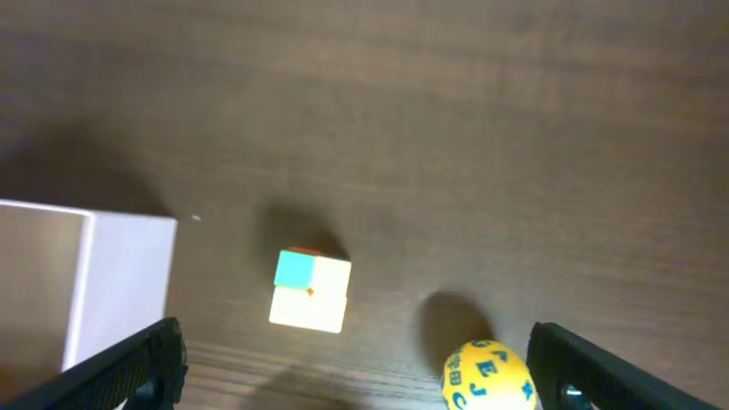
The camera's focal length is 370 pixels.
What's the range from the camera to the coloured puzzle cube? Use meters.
~0.256 m
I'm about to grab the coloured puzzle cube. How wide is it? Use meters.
~0.049 m
